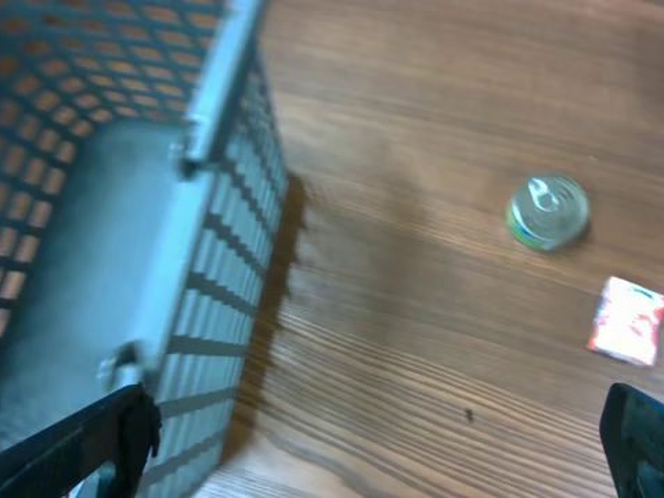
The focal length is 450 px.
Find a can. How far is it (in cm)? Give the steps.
Location: (548, 213)
Opposite edges: (508, 212), (588, 212)
Size in pixels = 588 − 508 = 80 px
Physical size ≈ 7.9 cm
Depth = focal length × physical size ÷ size in pixels = 450 × 7.9 ÷ 80 = 44.4 cm
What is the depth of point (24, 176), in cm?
42.1
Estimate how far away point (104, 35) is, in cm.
36.6
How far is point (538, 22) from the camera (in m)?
0.56
